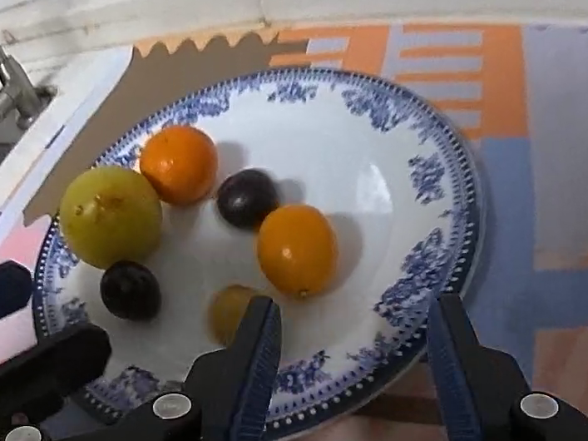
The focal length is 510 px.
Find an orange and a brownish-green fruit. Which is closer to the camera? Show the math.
Orange: pixel (177, 160), depth ≈ 23.1 cm
Brownish-green fruit: pixel (107, 209), depth ≈ 19.6 cm
Comparison: 19.6 < 23.1
Closer to the camera: brownish-green fruit
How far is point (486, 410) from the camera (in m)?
0.077
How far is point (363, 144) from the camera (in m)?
0.252
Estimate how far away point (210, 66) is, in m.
0.340
